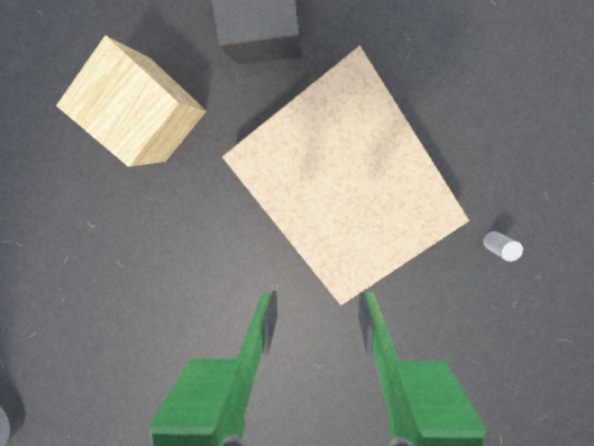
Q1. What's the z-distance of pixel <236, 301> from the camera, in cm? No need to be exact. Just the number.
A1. 29

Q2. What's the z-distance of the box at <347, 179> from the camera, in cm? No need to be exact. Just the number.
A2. 23

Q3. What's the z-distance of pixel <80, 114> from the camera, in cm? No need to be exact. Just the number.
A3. 21

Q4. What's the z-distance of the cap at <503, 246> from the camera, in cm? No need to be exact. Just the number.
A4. 24

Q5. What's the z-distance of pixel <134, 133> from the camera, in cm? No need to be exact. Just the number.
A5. 21

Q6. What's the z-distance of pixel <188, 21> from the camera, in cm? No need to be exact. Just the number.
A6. 24

